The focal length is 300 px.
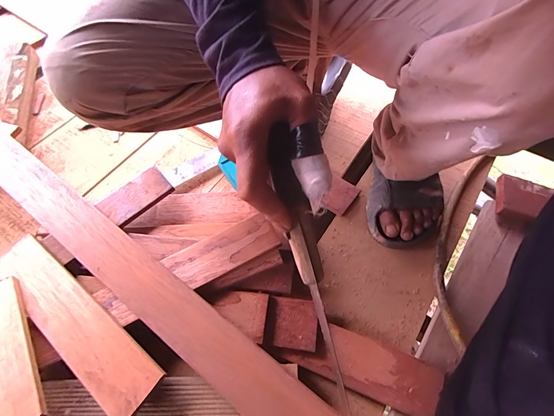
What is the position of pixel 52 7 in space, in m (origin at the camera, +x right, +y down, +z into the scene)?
(-0.868, -0.779, 1.169)

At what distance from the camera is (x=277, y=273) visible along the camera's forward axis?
449 millimetres

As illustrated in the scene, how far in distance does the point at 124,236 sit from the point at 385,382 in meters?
0.409

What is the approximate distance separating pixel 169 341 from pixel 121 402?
0.074 metres

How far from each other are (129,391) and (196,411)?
0.080 metres

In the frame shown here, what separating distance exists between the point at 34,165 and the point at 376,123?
56.5 centimetres

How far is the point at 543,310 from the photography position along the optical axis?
8.12 inches

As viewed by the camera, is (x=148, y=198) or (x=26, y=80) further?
(x=26, y=80)

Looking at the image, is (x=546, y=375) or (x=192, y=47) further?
(x=192, y=47)

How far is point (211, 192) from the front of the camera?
0.573 meters

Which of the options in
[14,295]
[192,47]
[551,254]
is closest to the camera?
[551,254]

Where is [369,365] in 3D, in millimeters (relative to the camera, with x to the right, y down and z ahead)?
(123, 206, 400)

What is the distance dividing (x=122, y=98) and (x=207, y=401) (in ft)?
1.195

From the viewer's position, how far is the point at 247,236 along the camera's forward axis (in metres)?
0.453

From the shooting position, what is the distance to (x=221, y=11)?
244 mm

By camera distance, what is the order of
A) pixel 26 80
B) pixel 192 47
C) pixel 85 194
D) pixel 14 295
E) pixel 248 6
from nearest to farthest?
pixel 248 6, pixel 192 47, pixel 14 295, pixel 85 194, pixel 26 80

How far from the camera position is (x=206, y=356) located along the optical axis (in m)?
0.373

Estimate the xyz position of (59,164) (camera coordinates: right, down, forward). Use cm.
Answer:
(-44.4, -9.0, 63.0)

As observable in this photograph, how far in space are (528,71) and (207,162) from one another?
1.680 feet

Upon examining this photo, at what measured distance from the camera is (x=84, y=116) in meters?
0.338

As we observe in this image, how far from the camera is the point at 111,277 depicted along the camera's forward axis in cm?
42.4

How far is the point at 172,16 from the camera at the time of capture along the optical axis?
0.322 m

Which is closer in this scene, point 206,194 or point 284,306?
point 284,306
